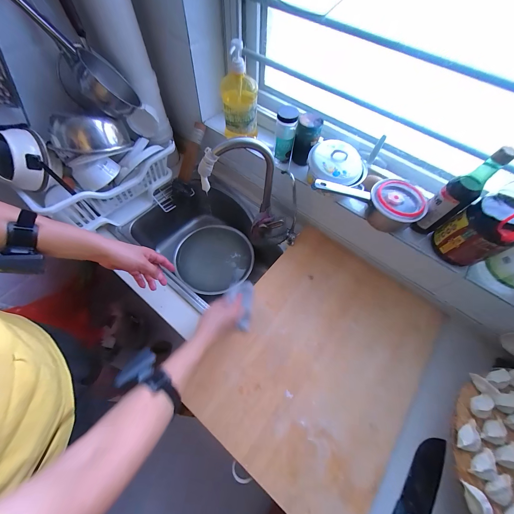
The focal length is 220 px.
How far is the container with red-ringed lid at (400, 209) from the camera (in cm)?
59.6
